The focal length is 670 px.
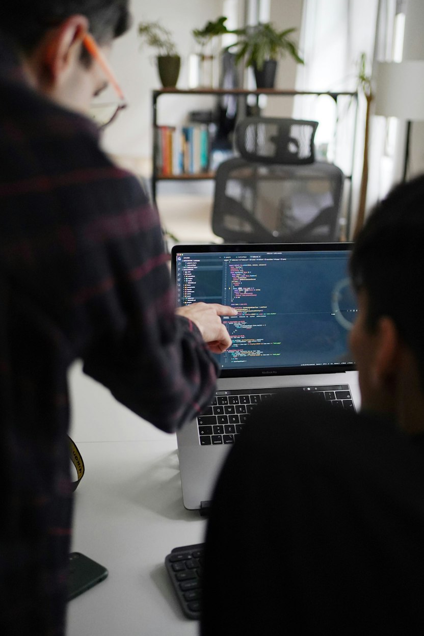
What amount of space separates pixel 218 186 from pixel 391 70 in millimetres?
943

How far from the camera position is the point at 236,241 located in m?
3.35

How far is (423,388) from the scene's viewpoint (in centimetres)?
51

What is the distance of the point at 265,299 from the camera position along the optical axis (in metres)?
1.20

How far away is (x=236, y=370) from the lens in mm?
1224

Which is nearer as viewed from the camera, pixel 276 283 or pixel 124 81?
pixel 276 283

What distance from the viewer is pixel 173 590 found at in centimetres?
91

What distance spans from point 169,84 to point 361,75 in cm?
117

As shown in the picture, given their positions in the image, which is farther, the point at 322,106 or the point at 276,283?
the point at 322,106

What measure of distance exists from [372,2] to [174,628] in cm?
423

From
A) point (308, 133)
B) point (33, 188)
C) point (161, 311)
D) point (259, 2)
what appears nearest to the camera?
point (33, 188)

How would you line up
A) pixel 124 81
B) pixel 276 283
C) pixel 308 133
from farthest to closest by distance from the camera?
pixel 124 81 > pixel 308 133 > pixel 276 283

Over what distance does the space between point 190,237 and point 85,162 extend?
5235 millimetres

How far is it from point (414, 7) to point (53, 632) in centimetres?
392

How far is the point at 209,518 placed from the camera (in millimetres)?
527

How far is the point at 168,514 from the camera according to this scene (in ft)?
3.55

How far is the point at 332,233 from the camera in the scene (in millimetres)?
3223

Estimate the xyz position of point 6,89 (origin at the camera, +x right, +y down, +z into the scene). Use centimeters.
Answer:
(-17, -18, 53)

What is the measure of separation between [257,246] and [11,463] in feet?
2.37

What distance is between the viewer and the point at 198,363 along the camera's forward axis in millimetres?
764

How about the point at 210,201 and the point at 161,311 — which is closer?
the point at 161,311

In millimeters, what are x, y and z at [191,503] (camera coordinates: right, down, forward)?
(-32, 295, 1073)

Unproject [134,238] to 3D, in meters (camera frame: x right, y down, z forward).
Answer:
(-0.07, -0.07, 0.59)
